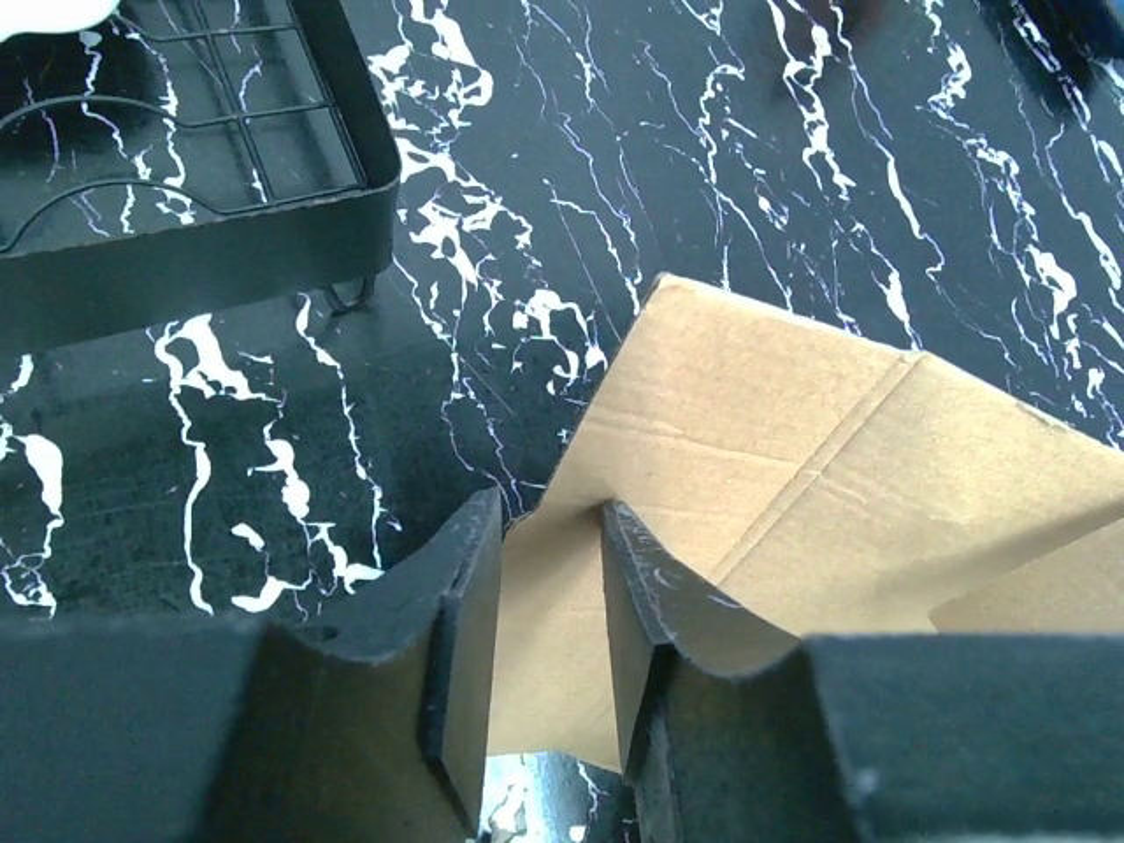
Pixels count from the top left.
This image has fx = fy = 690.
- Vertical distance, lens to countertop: 25 cm
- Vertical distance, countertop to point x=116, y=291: 5 cm
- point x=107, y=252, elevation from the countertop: 7 cm
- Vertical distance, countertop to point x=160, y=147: 0 cm
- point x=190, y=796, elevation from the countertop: 20 cm
